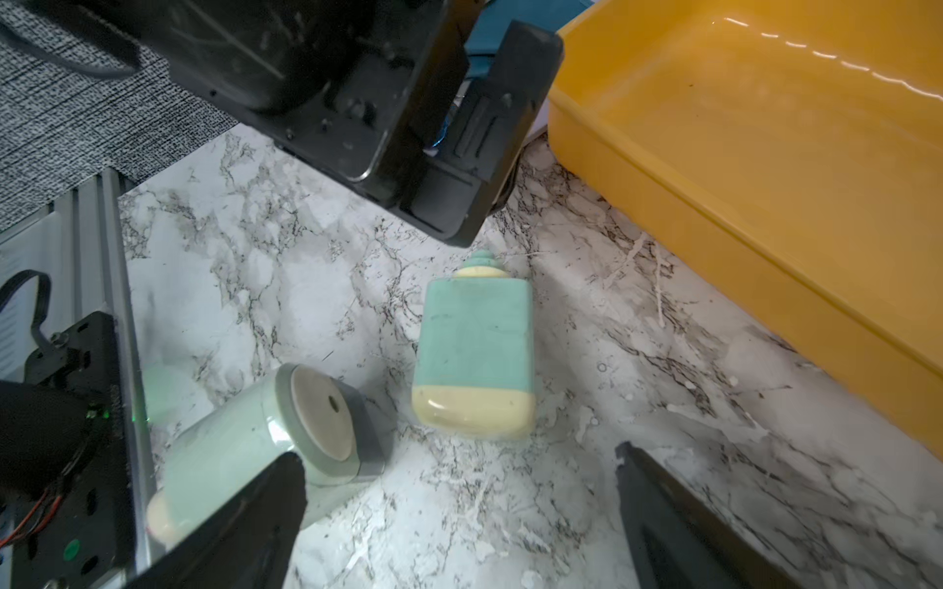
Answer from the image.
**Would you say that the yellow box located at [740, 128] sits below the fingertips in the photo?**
No.

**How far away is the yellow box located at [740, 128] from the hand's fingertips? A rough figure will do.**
33 cm away.

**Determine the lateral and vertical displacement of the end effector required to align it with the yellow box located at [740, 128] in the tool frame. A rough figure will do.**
Move the gripper 23 cm right and 7 cm up.

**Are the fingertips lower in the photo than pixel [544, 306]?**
Yes.

